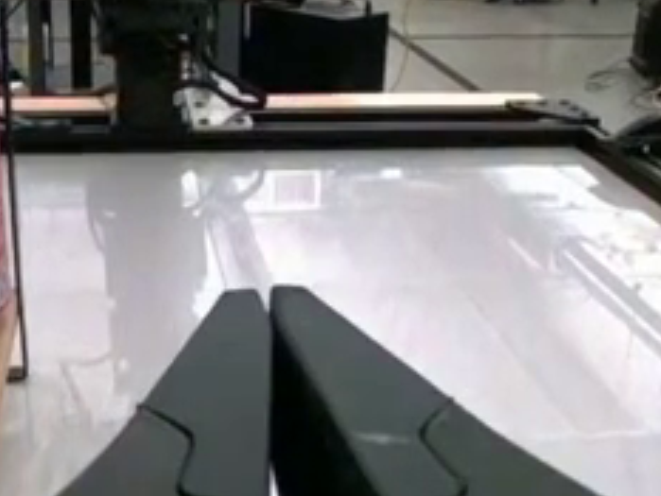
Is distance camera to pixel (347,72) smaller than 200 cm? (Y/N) N.
